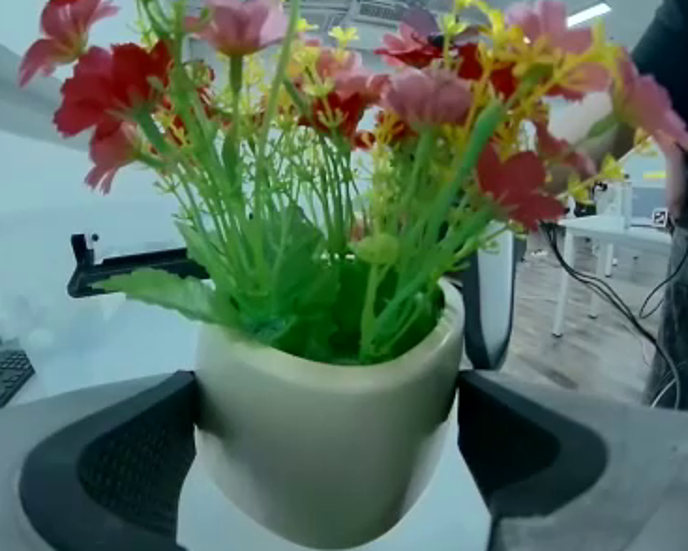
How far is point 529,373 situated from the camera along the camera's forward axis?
139.6 centimetres

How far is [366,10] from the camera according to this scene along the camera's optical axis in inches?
89.46

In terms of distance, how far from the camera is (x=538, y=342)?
1.66 metres

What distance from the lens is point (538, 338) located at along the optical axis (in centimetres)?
169.7

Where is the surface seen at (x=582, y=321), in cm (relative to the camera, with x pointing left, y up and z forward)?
(-176.8, -39.3, 178.0)

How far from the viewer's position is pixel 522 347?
163.0 cm

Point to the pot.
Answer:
(329,439)

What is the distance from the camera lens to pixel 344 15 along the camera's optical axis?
257.0 cm

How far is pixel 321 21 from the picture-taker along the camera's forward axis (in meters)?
2.65

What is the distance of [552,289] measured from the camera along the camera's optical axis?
236.7 cm
